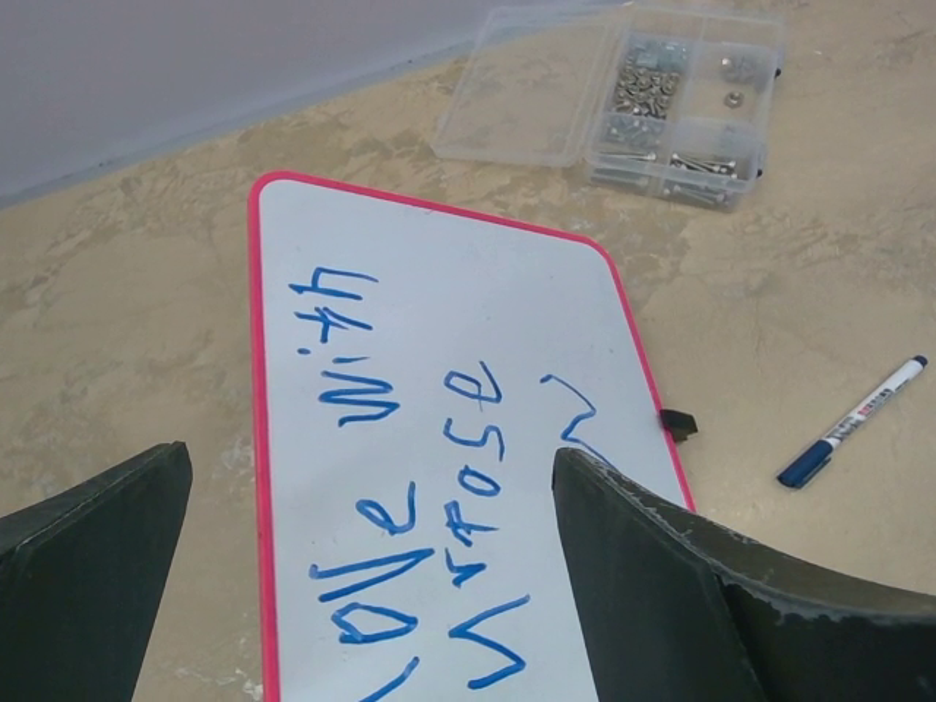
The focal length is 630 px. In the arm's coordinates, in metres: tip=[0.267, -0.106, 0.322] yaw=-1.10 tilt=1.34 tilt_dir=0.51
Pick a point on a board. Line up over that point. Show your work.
Board: at (449, 359)
Where the gripper would land: (433, 576)
Gap right in the image ≈ 0.010 m
Gap up in the image ≈ 0.122 m
Image right, in the arm's axes = (cos(yaw), sin(yaw)) = (cos(-1.10), sin(-1.10)) = (0.454, -0.891)
Image up, in the arm's axes = (-sin(yaw), cos(yaw)) = (0.891, 0.454)
Move = gap right * image right + gap up * image up = 0.010 * (0.454, -0.891) + 0.122 * (0.891, 0.454) = (0.113, 0.046) m
Target = tip + move = (0.267, -0.106) + (0.113, 0.046) = (0.380, -0.060) m
Length of the move = sqrt(0.113^2 + 0.046^2) = 0.122 m
Lined up to begin with (within 0.02 m)? 0.122 >= 0.02, so no
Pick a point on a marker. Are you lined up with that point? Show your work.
Marker: at (803, 468)
Where the gripper would land: (433, 576)
Gap right in the image ≈ 0.239 m
Gap up in the image ≈ 0.082 m
Image right, in the arm's axes = (cos(yaw), sin(yaw)) = (cos(-1.10), sin(-1.10)) = (0.454, -0.891)
Image up, in the arm's axes = (-sin(yaw), cos(yaw)) = (0.891, 0.454)
Move = gap right * image right + gap up * image up = 0.239 * (0.454, -0.891) + 0.082 * (0.891, 0.454) = (0.182, -0.176) m
Target = tip + move = (0.267, -0.106) + (0.182, -0.176) = (0.449, -0.282) m
Length of the move = sqrt(0.182^2 + (-0.176)^2) = 0.253 m
Lined up (within 0.02 m)? 0.253 >= 0.02, so no
